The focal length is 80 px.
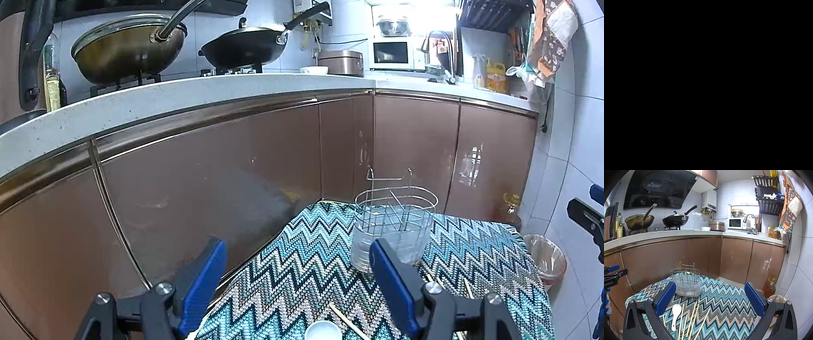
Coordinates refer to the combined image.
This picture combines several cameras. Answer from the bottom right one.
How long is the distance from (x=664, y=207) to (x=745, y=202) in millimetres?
1498

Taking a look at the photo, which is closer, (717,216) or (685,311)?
(685,311)

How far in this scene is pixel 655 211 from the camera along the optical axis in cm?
75.9

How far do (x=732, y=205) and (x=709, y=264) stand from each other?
1381mm

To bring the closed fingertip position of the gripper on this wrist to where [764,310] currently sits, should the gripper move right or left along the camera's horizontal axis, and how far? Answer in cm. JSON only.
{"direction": "right", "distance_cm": 5.4}

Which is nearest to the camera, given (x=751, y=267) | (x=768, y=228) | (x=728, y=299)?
(x=728, y=299)

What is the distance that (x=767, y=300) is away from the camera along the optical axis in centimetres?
6.2

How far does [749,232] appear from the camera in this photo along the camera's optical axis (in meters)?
1.35

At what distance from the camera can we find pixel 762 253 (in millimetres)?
849

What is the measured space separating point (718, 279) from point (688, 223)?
1.11m

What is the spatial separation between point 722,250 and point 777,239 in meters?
1.02

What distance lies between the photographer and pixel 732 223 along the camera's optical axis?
1511 mm

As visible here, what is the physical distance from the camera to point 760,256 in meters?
0.86

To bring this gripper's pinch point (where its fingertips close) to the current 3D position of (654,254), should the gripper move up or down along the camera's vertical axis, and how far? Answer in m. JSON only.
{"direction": "up", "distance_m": 0.071}

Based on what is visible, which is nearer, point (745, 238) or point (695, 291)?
point (695, 291)

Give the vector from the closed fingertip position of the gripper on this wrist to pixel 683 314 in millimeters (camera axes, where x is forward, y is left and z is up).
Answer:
(141, 117, -200)

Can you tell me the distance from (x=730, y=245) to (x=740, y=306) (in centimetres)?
90.1

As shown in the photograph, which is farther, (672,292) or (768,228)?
(768,228)

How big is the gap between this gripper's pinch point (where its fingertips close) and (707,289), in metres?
0.36

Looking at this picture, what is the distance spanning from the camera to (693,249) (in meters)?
0.76

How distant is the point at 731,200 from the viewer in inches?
54.79

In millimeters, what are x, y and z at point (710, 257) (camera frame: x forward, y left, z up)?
(1023, -4, 21)

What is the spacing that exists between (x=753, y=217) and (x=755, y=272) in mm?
1002

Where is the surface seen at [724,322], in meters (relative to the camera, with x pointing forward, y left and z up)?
(0.239, -0.053, -0.248)

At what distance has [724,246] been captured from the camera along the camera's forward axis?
45.92 inches

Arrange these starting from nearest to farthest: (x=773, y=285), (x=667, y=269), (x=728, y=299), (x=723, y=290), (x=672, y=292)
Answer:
1. (x=672, y=292)
2. (x=728, y=299)
3. (x=723, y=290)
4. (x=667, y=269)
5. (x=773, y=285)

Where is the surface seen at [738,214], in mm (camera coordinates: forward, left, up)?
(1373, -566, 889)
